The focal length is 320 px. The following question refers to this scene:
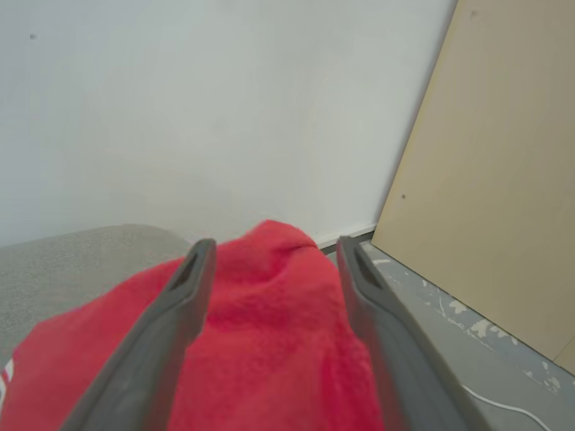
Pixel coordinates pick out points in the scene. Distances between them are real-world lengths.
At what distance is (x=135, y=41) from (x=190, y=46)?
0.08m

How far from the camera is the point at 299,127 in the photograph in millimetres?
673

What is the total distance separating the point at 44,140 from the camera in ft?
1.44

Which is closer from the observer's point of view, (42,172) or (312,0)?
(42,172)

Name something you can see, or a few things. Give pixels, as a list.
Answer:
- red garment (267, 343)

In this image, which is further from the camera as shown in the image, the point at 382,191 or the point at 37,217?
the point at 382,191

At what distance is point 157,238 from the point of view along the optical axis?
416 millimetres

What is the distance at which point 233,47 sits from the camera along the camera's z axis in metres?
0.53

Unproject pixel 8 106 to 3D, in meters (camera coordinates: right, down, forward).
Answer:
(-0.356, -0.140, 0.400)

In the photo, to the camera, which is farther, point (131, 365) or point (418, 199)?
point (418, 199)

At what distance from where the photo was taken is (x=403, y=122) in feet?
2.82

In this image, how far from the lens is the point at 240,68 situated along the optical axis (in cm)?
54.8

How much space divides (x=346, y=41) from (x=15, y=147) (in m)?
0.59

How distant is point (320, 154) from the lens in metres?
0.74

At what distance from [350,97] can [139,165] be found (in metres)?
0.46

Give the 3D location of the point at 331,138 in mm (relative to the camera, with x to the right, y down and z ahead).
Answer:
(102, -175, 738)

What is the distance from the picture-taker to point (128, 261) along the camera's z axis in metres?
0.35

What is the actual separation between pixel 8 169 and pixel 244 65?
38.6cm
